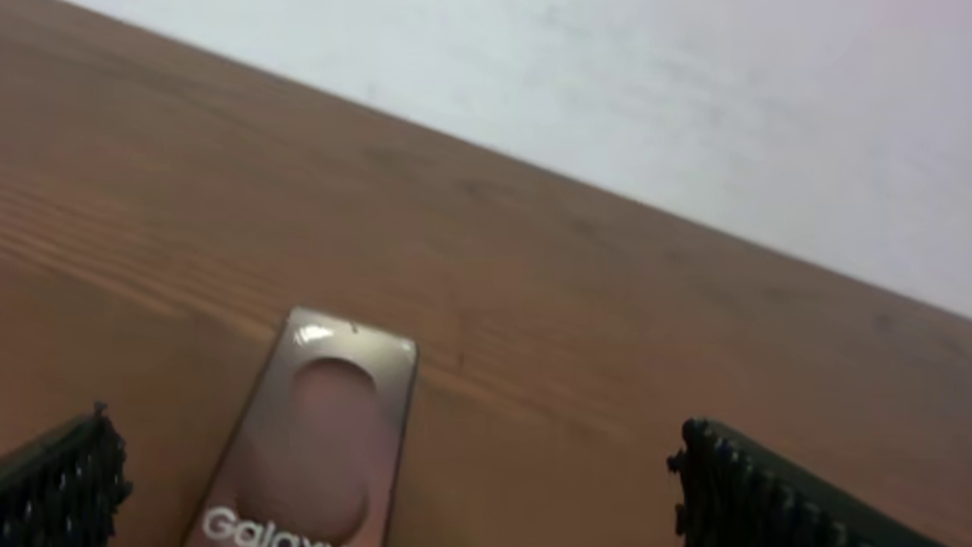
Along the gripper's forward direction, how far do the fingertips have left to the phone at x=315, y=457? 12.2 centimeters
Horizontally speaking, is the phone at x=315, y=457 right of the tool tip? No
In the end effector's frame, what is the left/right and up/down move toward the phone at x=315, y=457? Left: 4.4 centimeters; down: 12.9 centimeters
